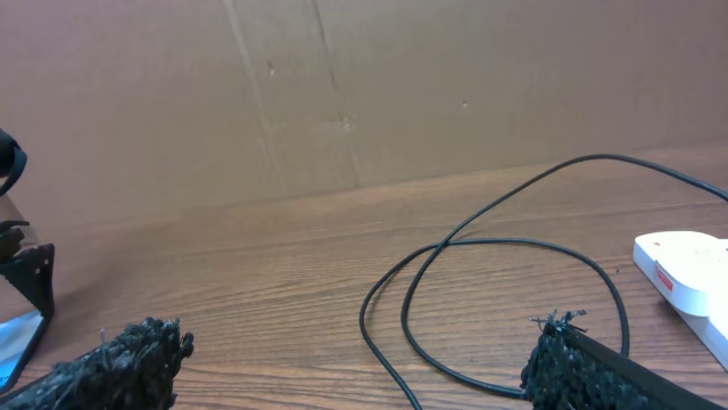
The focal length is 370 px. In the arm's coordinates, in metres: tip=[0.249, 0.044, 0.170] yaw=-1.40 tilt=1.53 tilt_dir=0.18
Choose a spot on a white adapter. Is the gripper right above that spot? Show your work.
White adapter: pixel (680, 257)
Going straight down, the gripper lands: below the picture
Offset right in the picture ≈ 0.227 m
Offset up in the picture ≈ 0.172 m
Picture right, in the arm's axes = (cos(yaw), sin(yaw)) = (cos(-1.40), sin(-1.40)) = (0.170, -0.985)
Picture up, in the arm's axes = (-sin(yaw), cos(yaw)) = (0.985, 0.170)
Move = offset right × picture right + offset up × picture up = 0.227 × (0.170, -0.985) + 0.172 × (0.985, 0.170) = (0.208, -0.194) m
Target = tip + move = (0.249, 0.044) + (0.208, -0.194) = (0.457, -0.150) m
Distance to move = √(0.208² + (-0.194)²) = 0.284 m
Lined up (within 0.02 m)? 0.284 ≥ 0.02, so no
